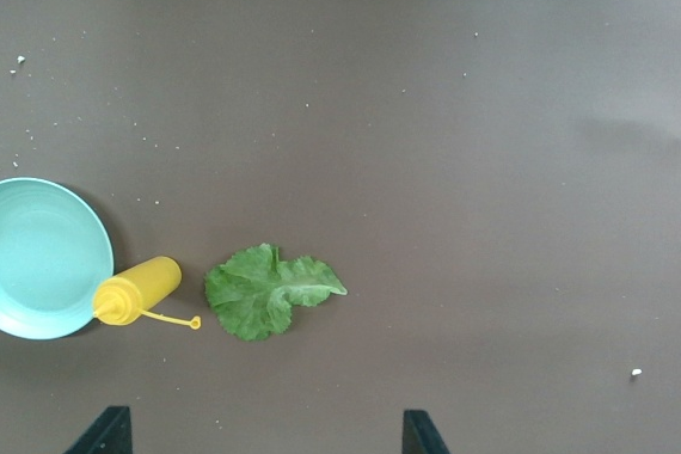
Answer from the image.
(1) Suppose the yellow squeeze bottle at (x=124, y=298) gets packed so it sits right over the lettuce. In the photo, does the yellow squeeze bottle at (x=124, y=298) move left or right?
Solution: Right.
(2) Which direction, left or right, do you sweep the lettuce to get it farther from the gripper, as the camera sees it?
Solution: Left.
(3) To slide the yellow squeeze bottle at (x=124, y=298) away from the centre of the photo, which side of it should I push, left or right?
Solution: Right.
